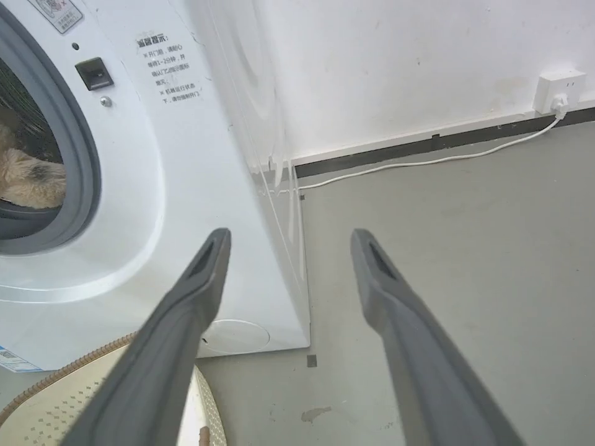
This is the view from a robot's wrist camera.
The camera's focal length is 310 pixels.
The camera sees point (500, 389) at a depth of four hundred thirty-four millimetres.
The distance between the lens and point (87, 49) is two hundred seventeen millimetres.
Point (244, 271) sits three hundred sixty-one millimetres from the camera.
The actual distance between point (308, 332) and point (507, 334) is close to three hundred fifteen millimetres.
